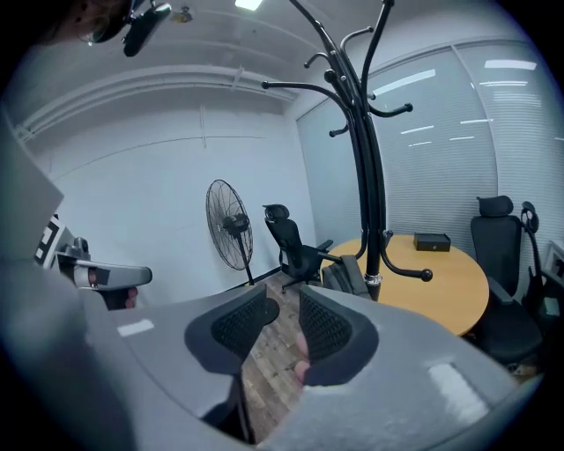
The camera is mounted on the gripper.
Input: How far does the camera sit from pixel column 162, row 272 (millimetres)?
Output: 1185
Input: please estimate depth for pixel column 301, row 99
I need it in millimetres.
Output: 1509
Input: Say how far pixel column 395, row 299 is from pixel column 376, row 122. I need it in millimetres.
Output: 1456
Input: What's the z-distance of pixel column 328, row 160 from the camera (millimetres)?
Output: 1535
